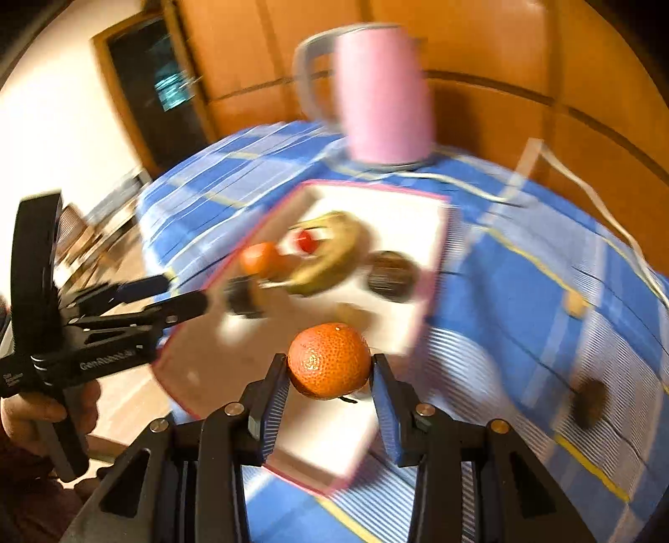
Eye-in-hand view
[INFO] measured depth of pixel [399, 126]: 12.0 in
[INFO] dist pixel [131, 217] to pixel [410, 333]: 96.1 in
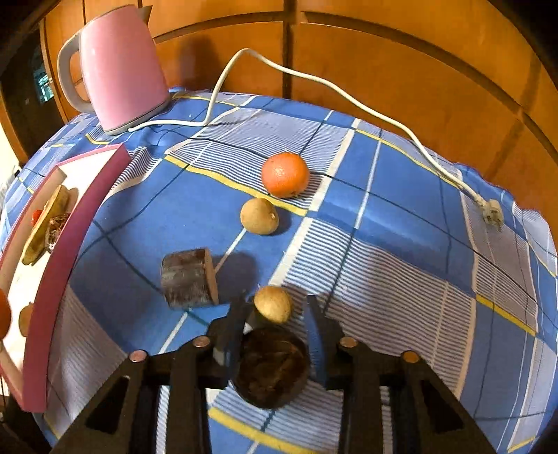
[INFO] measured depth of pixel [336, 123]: 9.5 in
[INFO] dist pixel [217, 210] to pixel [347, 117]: 8.9 in
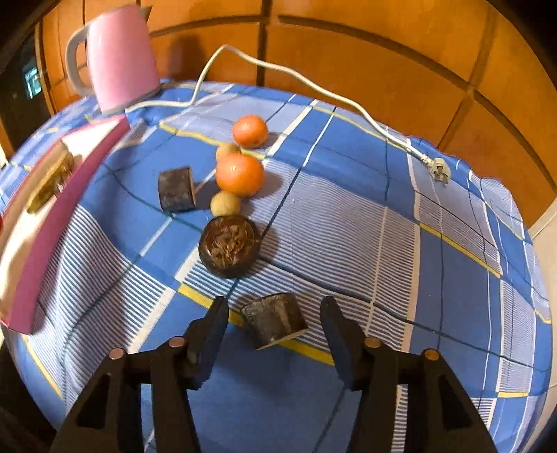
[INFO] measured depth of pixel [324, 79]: 11.8 in
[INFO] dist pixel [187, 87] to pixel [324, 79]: 10.6 in
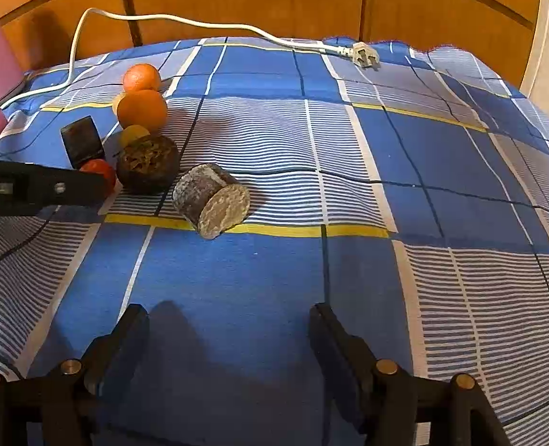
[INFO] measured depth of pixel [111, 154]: 7.8 in
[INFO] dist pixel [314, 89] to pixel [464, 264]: 8.3 in
